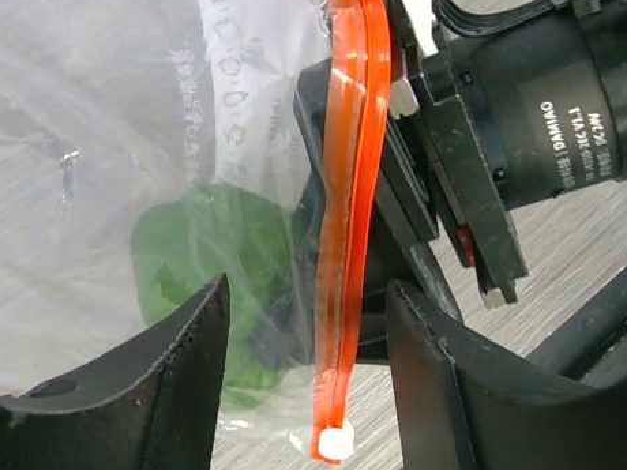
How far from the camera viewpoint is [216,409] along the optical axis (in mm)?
127

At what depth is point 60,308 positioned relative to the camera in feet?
1.013

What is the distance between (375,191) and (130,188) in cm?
23.1

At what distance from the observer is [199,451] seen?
107 mm

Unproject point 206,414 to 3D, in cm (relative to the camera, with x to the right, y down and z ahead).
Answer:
(-2.2, 3.8, 11.4)

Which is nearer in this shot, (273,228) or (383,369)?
(273,228)

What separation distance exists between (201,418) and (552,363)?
0.358 meters

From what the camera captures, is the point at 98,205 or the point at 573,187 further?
the point at 98,205

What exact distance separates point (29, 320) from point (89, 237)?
2.21 inches

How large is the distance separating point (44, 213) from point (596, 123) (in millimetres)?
289

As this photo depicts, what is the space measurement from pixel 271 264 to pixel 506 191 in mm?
88

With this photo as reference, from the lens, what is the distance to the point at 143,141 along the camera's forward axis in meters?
0.330

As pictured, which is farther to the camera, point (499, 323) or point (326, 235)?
point (499, 323)

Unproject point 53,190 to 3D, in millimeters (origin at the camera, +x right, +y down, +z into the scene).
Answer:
(-151, -26, 314)

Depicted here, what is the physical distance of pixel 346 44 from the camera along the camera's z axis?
0.391 ft

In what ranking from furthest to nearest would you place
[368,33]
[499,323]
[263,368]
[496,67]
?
[499,323]
[263,368]
[496,67]
[368,33]

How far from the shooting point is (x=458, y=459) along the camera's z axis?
0.256ft

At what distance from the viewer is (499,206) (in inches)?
5.63

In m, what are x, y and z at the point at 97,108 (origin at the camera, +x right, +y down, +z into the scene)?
(-0.131, -0.077, 0.324)

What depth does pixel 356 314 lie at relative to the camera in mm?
168

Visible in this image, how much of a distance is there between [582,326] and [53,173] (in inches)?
15.18

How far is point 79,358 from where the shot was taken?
0.309 m

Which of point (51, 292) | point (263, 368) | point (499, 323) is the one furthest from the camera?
point (499, 323)
